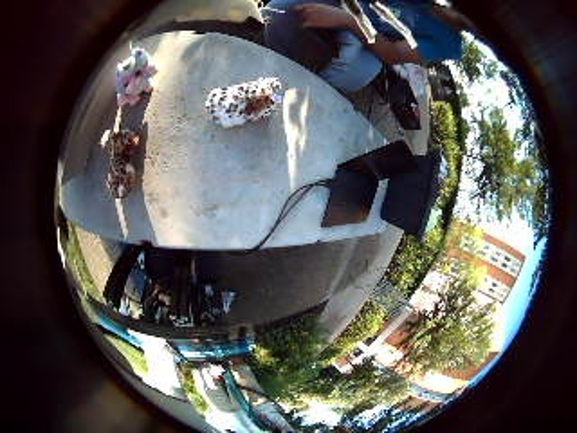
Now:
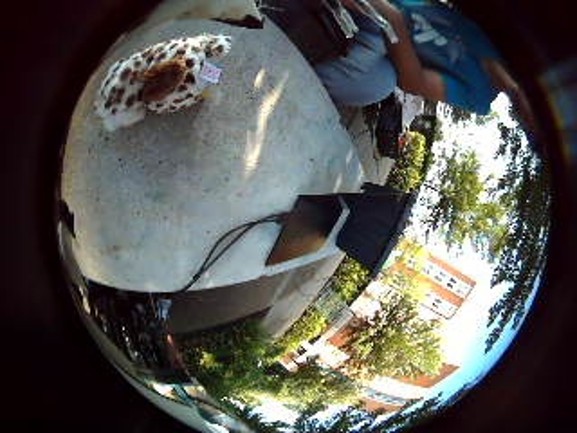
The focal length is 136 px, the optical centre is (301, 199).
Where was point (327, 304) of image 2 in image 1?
[384, 299]
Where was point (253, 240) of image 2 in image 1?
[311, 201]
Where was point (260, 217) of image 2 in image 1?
[314, 181]
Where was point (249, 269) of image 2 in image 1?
[310, 229]
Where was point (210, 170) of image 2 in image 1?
[280, 151]
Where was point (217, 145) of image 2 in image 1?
[282, 137]
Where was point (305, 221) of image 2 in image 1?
[347, 189]
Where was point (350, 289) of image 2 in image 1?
[407, 280]
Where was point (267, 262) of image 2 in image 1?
[322, 224]
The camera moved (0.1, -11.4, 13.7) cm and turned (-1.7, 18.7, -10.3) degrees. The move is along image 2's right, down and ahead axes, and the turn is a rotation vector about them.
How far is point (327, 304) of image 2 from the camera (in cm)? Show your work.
Match in image 1: (384, 299)
Lens distortion: too large to triangulate
Estimated depth ~ 338.6 cm
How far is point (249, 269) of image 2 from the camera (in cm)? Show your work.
Match in image 1: (310, 229)
Lens distortion: too large to triangulate
Estimated depth ~ 35.9 cm
